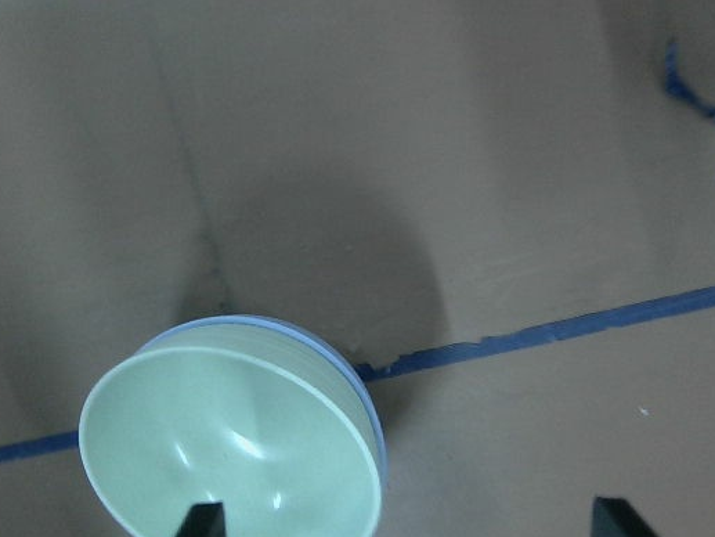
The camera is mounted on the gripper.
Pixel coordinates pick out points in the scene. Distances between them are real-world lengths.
Prompt: how far away is the spot at pixel 32,440 from the spot at pixel 132,202
Response: approx. 152 millimetres

Prompt: Which one is closer up, the spot at pixel 646,485 or the spot at pixel 338,407?
Response: the spot at pixel 338,407

Prompt: Camera-to-spot at pixel 556,403 range?
Response: approx. 319 millimetres

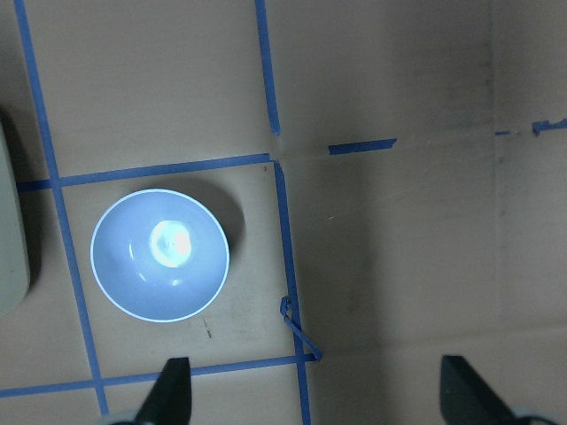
Prompt: how far away is the spot at pixel 114,101 from the spot at pixel 497,84
Response: approx. 401 millimetres

Prompt: Which one is closer up, the spot at pixel 114,101 or the spot at pixel 291,406?
Response: the spot at pixel 114,101

Prompt: Camera-to-spot at pixel 345,160 range?
Response: approx. 442 millimetres

